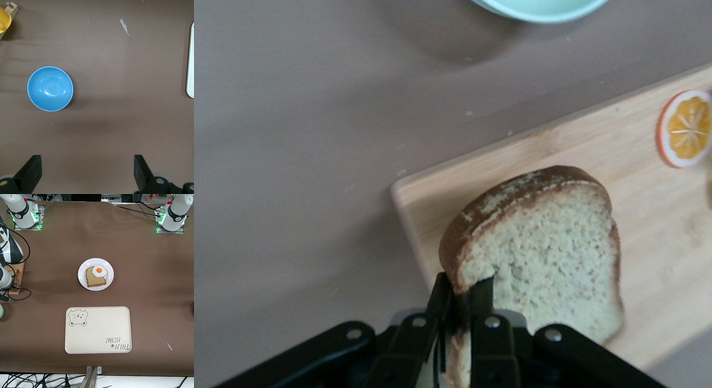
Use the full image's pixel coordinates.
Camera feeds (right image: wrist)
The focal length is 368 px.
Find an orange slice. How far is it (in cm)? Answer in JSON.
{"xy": [688, 128], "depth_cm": 27.0}
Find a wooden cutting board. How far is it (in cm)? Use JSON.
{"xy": [640, 208], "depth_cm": 27.7}
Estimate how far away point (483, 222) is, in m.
0.149
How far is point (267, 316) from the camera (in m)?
0.214
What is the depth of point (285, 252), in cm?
21.0
